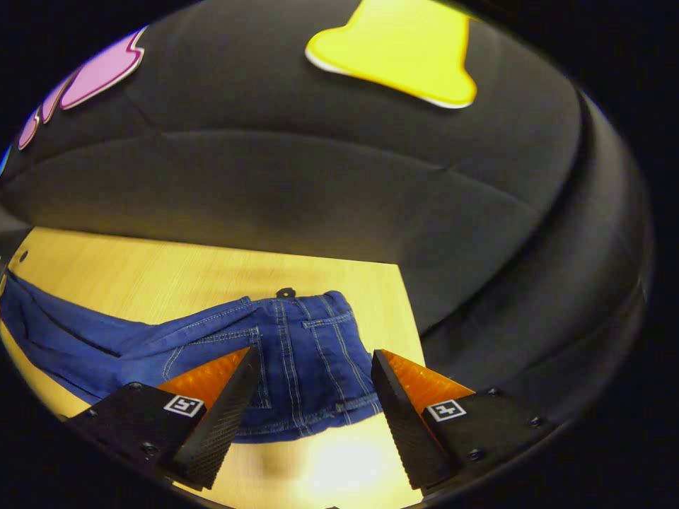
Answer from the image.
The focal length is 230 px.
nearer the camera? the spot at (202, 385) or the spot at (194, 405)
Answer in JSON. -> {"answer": "spot at (194, 405)"}
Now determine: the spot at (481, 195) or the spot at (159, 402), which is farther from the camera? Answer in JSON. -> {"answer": "spot at (481, 195)"}
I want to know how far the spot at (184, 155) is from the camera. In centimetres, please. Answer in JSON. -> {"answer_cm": 19.1}
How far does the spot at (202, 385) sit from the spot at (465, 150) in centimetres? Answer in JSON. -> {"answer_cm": 34.5}
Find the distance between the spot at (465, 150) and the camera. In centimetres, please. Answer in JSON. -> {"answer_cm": 22.1}
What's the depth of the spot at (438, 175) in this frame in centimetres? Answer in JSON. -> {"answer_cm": 25.7}
